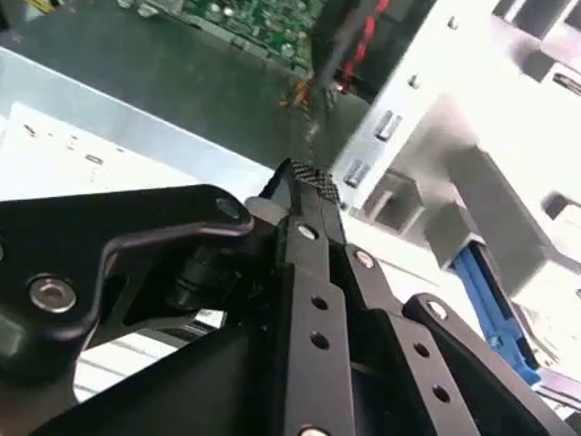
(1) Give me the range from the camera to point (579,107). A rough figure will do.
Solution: 358 mm
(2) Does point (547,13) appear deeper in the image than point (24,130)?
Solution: yes
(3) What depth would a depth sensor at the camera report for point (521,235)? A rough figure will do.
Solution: 285 mm
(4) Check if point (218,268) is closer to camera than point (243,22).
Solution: yes
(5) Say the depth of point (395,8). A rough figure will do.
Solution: 181 mm
